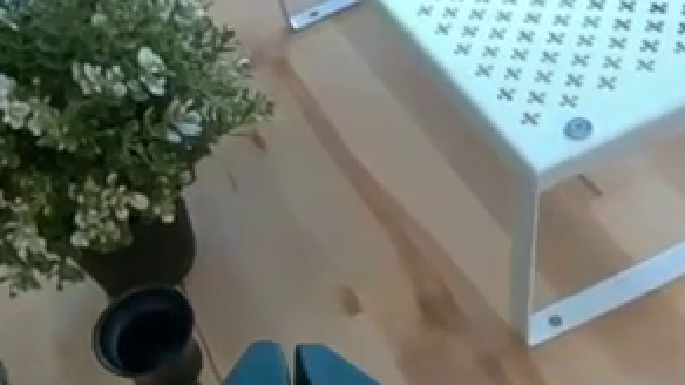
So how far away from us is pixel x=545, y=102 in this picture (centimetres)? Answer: about 30 cm
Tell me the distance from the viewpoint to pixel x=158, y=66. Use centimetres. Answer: about 30 cm
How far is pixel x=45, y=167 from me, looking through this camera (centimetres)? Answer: about 32 cm
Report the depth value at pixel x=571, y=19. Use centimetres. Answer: about 33 cm
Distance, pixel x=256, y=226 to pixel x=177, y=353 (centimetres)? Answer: about 25 cm
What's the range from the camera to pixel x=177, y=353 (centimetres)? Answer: about 22 cm
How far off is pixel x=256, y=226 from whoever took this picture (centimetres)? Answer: about 47 cm
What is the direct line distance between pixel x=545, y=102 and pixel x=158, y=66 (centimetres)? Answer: about 15 cm
